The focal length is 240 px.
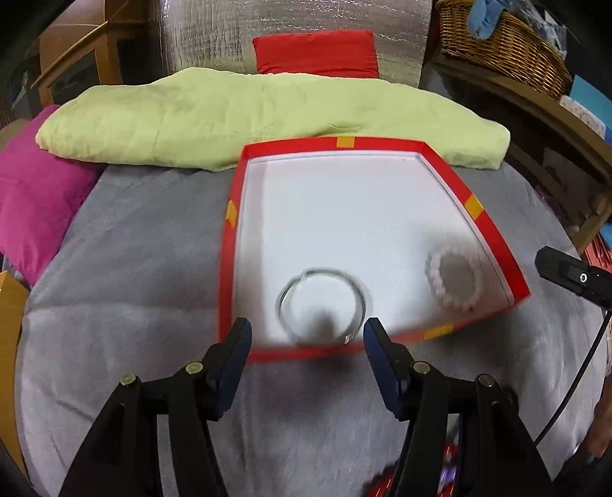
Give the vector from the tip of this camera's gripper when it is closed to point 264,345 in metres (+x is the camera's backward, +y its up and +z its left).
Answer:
(-0.024, -0.022, 0.029)

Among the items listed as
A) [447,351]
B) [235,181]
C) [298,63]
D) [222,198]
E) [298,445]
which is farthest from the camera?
[298,63]

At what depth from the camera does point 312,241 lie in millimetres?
209

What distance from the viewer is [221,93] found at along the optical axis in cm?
27.3

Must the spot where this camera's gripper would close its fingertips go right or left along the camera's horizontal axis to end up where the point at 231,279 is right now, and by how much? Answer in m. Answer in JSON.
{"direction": "left", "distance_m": 0.058}

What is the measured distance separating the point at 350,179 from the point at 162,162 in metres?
0.260

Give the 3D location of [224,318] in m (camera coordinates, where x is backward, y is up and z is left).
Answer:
(-0.148, -0.037, 0.054)

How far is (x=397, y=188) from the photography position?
259 millimetres

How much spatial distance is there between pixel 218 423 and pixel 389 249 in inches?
7.69

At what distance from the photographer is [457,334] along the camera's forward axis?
0.157m

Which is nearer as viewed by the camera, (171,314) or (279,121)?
(171,314)

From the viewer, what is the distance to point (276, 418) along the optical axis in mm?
127

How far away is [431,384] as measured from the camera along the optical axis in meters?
0.065

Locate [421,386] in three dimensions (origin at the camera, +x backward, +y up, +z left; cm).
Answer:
(-6.8, -4.4, -4.1)

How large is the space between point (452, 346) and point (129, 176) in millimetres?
473

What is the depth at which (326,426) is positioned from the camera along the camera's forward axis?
12.3cm

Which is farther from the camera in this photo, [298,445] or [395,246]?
[395,246]

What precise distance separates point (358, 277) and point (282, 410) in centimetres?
11.5

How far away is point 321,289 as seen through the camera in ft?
0.584

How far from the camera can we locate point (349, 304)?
0.170 meters

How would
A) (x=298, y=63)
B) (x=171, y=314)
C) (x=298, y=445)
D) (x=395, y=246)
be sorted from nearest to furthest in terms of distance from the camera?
(x=298, y=445) < (x=171, y=314) < (x=395, y=246) < (x=298, y=63)

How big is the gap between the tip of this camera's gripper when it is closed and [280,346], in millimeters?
37

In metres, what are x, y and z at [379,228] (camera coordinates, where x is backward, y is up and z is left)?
(-0.218, 0.033, -0.071)

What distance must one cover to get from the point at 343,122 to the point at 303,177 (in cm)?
11.7

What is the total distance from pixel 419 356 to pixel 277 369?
103mm

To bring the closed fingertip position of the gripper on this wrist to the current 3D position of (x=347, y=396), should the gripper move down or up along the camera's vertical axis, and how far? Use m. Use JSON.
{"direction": "down", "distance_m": 0.053}
